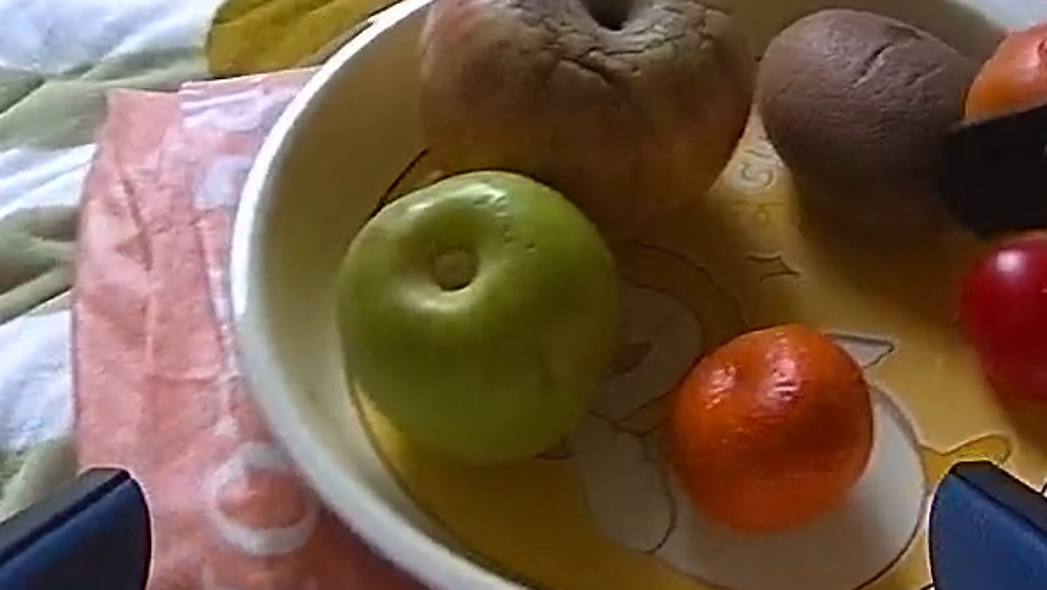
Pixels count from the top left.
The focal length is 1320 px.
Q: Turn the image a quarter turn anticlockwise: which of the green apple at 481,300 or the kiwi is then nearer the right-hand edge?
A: The green apple
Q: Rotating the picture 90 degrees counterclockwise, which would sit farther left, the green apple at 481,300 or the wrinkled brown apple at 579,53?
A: The wrinkled brown apple
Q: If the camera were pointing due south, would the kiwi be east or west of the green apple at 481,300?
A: West
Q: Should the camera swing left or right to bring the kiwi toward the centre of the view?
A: Right
